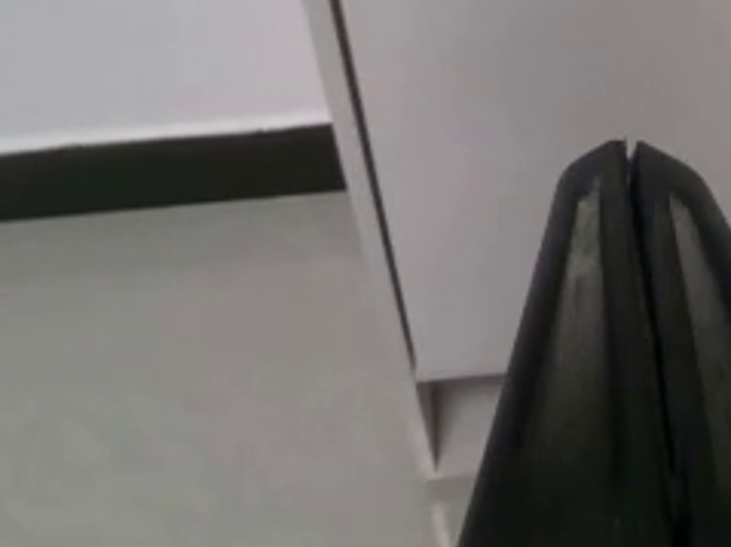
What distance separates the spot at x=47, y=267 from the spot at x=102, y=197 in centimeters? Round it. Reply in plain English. Straight-line distance, the spot at x=47, y=267 to the spot at x=102, y=197: 6 centimeters.
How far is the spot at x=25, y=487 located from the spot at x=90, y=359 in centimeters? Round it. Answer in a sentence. The spot at x=90, y=359 lies at a distance from the spot at x=25, y=487 of about 8 centimeters.
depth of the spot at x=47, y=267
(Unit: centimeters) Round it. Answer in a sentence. The z-distance from the camera to the spot at x=47, y=267 is 68 centimeters.
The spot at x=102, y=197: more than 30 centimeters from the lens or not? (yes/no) yes
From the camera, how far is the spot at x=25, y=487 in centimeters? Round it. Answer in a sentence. The distance from the camera to the spot at x=25, y=487 comes out to 60 centimeters.
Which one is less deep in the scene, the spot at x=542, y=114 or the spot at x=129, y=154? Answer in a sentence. Of the spot at x=542, y=114 and the spot at x=129, y=154, the lower depth value goes to the spot at x=542, y=114.
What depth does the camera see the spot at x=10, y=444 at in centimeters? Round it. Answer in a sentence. Looking through the camera, the spot at x=10, y=444 is about 62 centimeters away.
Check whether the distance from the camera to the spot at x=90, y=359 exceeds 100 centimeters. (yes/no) no
